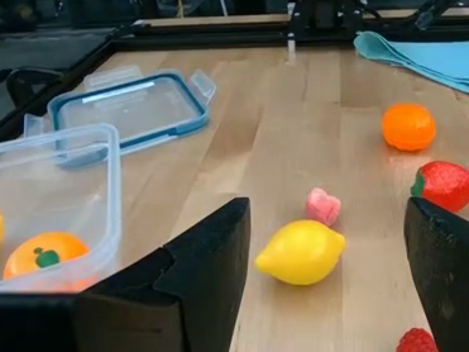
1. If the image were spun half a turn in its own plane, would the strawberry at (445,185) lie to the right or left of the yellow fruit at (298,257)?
left
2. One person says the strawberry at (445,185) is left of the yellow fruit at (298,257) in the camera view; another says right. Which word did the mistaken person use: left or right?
left
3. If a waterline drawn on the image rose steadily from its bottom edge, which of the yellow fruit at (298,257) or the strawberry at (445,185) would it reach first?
the yellow fruit
